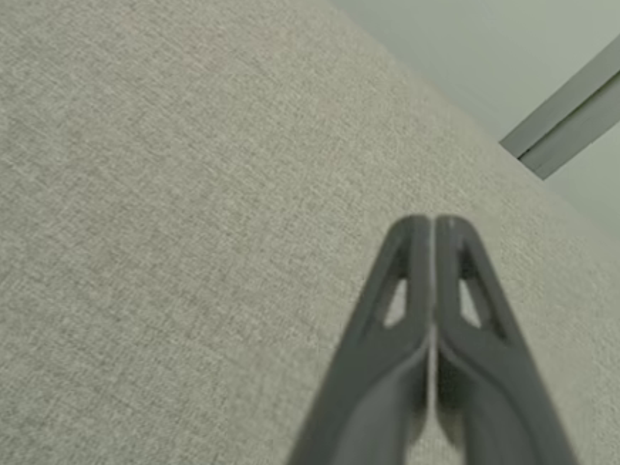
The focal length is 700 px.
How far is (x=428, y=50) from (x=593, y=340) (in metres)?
0.464

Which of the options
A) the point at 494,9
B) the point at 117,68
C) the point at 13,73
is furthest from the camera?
the point at 494,9

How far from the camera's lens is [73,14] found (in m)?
0.276

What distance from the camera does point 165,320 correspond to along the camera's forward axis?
218 mm

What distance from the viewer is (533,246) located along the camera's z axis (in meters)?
0.386

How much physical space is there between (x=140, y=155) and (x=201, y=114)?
0.133ft

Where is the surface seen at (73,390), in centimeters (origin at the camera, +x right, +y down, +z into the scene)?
(-6.0, 4.1, 19.3)

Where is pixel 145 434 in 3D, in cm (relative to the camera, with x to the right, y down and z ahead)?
(-4.3, 5.4, 19.6)

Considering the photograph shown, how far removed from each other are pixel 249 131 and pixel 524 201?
0.674ft

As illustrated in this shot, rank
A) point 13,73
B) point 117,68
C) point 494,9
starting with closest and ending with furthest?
point 13,73 < point 117,68 < point 494,9

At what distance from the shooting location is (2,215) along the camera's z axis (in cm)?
20.9

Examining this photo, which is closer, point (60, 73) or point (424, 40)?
point (60, 73)

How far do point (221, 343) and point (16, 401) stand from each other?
0.061 metres

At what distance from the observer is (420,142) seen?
0.381 meters

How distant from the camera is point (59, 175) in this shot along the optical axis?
0.746 ft

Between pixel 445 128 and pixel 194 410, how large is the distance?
26.6 cm

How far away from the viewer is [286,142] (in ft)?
0.994

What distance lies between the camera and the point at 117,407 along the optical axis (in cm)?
19.6

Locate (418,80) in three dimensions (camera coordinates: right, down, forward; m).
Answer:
(0.072, -0.101, 0.447)

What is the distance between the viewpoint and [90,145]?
0.241m

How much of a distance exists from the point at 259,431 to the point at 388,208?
0.444 feet

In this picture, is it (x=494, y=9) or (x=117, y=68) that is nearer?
(x=117, y=68)
